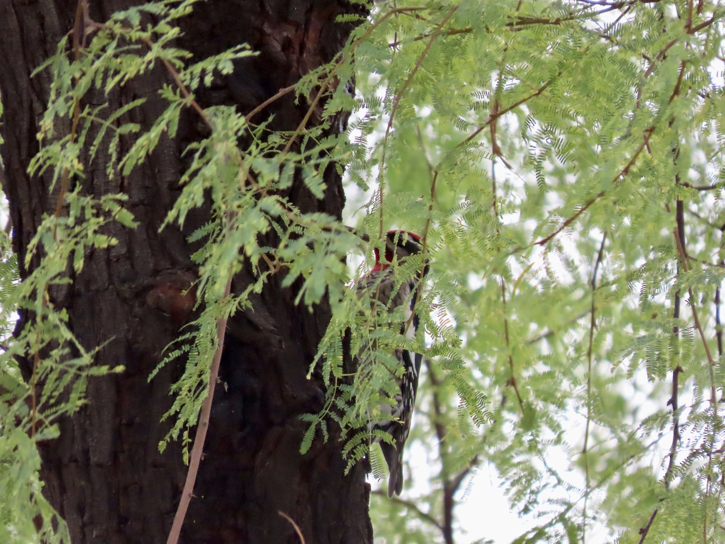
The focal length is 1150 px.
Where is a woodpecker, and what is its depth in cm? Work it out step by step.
Pixel: (405, 356)
Opposite edges: (396, 229), (398, 493)
Apparent size = sqrt((398 - 396)^2 + (493 - 229)^2) = 264 px
Physical size ≈ 19.5 cm
Distance = focal length * physical size / apparent size = 1150 * 19.5 / 264 = 84.9 cm
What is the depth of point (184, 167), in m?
0.586
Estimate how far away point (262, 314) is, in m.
0.586
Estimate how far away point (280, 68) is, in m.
0.615
